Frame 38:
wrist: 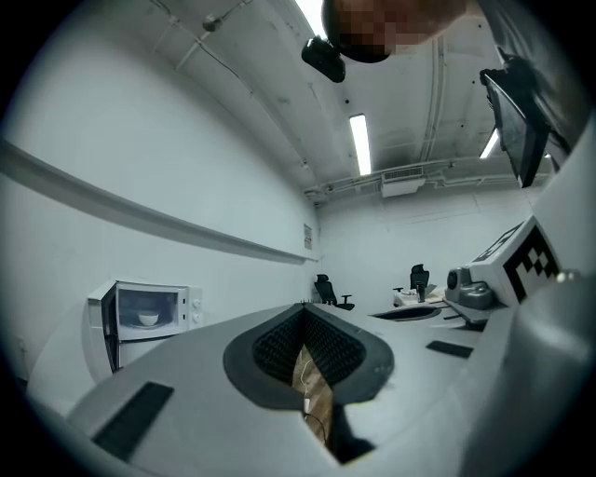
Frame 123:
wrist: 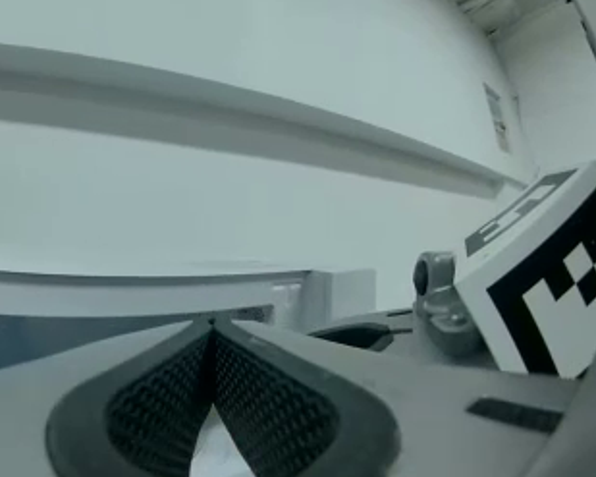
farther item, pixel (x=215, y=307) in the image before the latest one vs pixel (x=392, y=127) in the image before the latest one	pixel (x=392, y=127) in the image before the latest one
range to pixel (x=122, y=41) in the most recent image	0.52 m
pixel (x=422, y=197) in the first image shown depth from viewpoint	2.61 m
